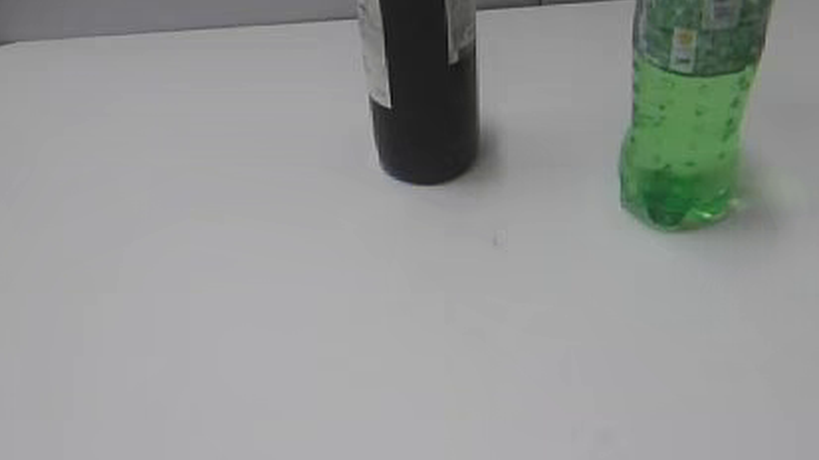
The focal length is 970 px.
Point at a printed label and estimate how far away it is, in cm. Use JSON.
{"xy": [697, 8], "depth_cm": 40.2}
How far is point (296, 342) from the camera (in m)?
0.441
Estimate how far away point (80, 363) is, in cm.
43.4
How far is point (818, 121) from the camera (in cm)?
54.9
